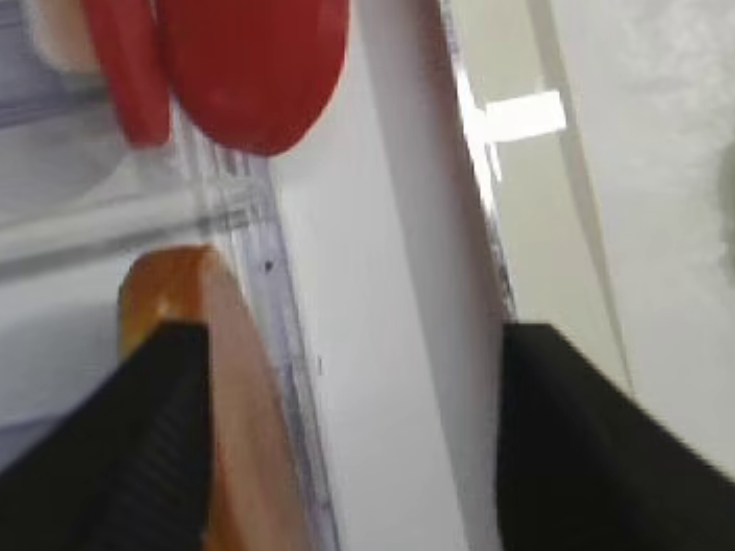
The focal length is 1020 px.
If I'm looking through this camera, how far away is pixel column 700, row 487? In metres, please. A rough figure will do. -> 0.08 metres
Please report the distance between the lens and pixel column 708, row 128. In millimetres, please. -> 289 millimetres
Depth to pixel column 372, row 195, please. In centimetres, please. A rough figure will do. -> 29 centimetres
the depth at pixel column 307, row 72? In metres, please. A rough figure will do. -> 0.23 metres
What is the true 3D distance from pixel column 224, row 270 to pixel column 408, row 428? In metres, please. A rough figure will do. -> 0.08 metres
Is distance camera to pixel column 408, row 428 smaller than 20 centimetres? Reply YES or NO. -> NO
